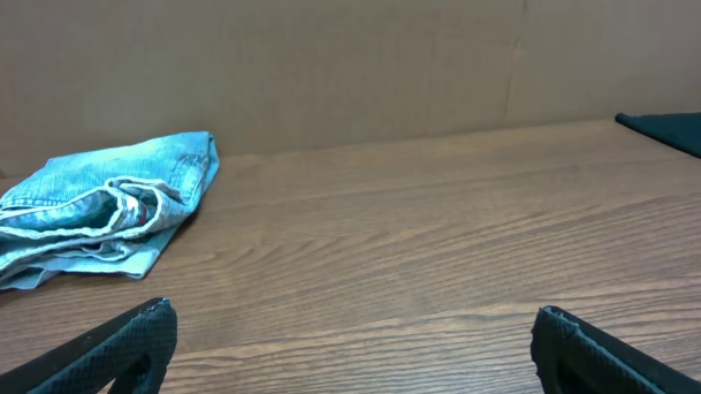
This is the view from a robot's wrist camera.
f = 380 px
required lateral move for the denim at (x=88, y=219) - Left
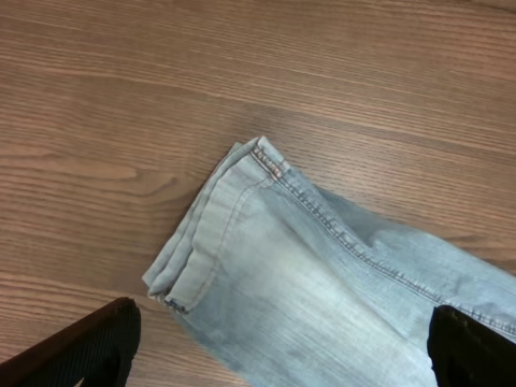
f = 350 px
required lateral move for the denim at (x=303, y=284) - Right
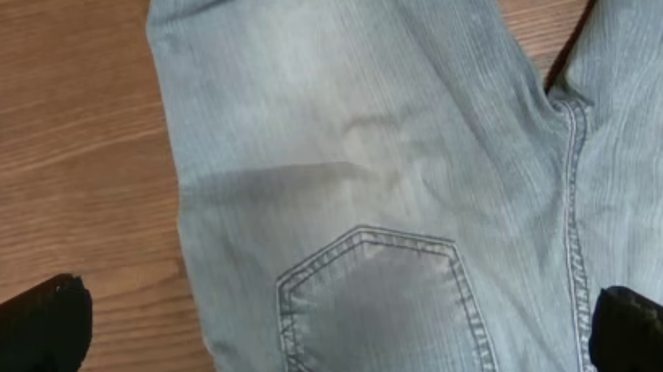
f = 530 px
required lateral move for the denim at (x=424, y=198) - Right
